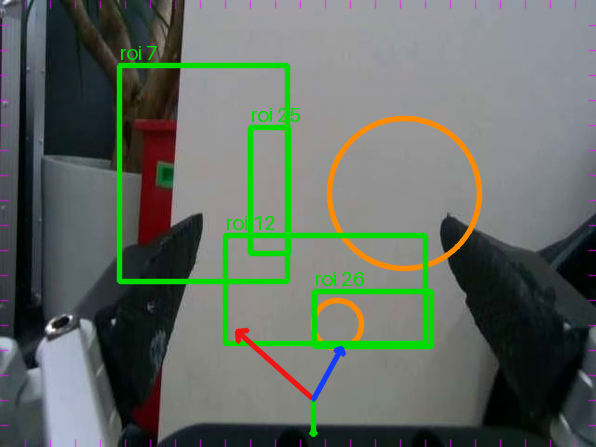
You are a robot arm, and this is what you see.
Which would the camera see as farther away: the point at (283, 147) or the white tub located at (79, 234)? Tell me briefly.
The white tub located at (79, 234) sits farther back.
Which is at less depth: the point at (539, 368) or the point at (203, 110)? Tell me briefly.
Going with the point at (539, 368).
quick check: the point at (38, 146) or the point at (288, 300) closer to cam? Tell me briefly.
The point at (288, 300) sits closer.
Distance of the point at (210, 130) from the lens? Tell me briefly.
About 44.9 cm.
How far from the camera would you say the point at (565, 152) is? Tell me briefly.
Roughly 36.7 cm.
